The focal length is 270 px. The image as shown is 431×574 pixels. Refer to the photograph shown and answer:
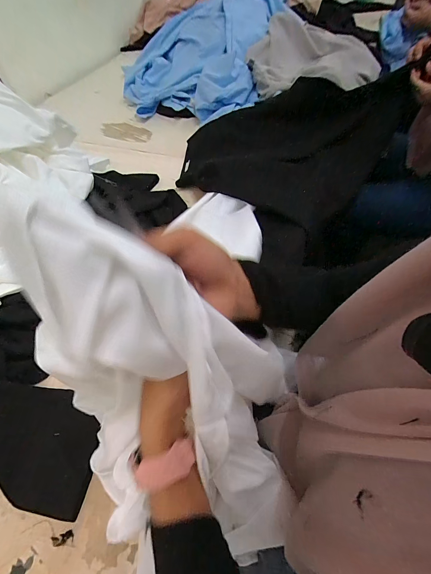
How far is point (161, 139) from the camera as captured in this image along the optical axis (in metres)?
0.848

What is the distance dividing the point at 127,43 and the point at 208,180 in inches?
43.15

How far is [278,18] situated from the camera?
842mm

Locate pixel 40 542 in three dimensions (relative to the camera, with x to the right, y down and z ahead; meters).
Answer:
(-0.210, 0.306, 0.291)

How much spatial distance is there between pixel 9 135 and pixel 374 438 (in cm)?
73.2

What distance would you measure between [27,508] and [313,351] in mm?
416

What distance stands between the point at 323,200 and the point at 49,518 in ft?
2.914

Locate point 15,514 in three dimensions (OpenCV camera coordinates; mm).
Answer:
(-254, 289, 311)

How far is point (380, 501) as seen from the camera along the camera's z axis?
17.7cm

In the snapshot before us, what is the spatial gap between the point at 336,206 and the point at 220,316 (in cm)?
72.9

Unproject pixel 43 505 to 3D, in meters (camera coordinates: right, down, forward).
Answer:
(-0.217, 0.276, 0.311)

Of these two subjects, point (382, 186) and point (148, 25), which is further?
point (148, 25)

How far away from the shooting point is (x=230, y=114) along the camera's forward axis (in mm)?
730

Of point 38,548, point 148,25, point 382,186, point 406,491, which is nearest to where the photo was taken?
point 406,491

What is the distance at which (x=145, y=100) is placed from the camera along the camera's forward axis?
3.161 ft

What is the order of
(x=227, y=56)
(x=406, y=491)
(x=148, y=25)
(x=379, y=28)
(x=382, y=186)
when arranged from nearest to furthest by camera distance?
(x=406, y=491) < (x=382, y=186) < (x=227, y=56) < (x=379, y=28) < (x=148, y=25)

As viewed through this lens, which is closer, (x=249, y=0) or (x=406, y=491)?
(x=406, y=491)

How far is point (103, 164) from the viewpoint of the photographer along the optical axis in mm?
705

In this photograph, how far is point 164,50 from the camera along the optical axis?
943mm

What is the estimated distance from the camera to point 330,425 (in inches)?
9.45

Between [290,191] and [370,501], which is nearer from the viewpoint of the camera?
[370,501]

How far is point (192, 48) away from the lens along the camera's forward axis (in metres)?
0.902

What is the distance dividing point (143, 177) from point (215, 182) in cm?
19.6
